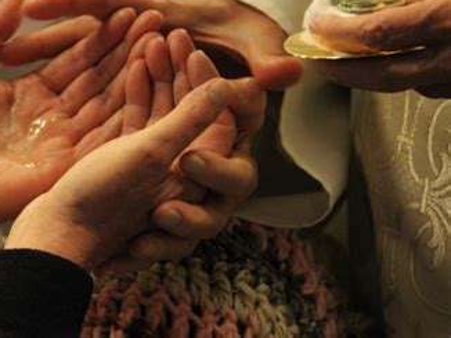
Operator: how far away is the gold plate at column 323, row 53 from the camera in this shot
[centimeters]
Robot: around 101.5 centimeters
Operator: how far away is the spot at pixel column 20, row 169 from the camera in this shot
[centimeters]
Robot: around 120.0 centimeters
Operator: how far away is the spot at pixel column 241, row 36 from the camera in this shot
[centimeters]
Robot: around 124.3 centimeters
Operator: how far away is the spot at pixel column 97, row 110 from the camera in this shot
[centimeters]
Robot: around 123.6 centimeters
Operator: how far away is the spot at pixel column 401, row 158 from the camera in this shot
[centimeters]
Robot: around 118.1 centimeters
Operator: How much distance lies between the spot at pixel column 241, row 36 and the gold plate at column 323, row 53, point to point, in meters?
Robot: around 0.233 meters
